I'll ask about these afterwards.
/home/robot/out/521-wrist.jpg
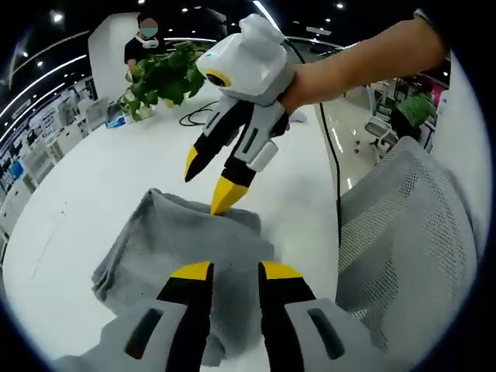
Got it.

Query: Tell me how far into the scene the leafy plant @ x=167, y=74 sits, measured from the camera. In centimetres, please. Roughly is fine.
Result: approximately 41 cm
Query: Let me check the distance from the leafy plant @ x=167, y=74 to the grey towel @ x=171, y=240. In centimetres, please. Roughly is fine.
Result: approximately 54 cm
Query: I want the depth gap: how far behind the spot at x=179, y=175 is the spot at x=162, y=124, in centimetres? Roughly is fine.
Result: approximately 20 cm
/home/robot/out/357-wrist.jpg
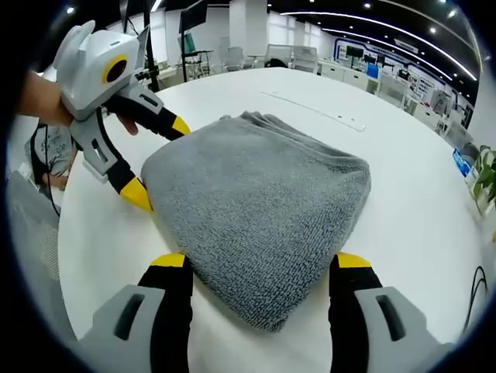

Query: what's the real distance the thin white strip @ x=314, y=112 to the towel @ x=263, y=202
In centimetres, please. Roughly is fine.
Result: approximately 29 cm
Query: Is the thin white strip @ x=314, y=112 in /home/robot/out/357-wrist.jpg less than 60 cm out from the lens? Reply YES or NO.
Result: YES
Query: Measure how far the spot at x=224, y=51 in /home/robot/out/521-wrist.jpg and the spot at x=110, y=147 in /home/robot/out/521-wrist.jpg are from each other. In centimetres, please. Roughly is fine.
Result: approximately 57 cm
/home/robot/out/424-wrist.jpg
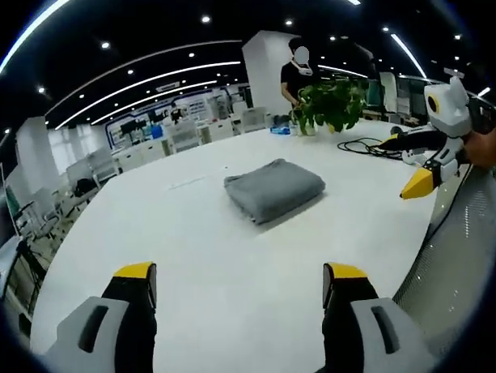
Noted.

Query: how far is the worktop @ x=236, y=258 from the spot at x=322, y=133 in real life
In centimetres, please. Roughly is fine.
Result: approximately 92 cm
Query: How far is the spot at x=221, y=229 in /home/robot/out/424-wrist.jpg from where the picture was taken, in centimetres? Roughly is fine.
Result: approximately 32 cm
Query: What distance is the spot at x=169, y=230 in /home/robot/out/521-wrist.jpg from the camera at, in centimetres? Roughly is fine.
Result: approximately 17 cm
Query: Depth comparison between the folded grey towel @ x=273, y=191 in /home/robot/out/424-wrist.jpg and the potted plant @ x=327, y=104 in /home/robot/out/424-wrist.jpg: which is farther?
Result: the potted plant
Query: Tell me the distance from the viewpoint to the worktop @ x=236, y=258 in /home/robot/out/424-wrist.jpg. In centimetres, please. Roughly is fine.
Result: approximately 25 cm
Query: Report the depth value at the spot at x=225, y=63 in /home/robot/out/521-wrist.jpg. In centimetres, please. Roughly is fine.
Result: approximately 10 cm
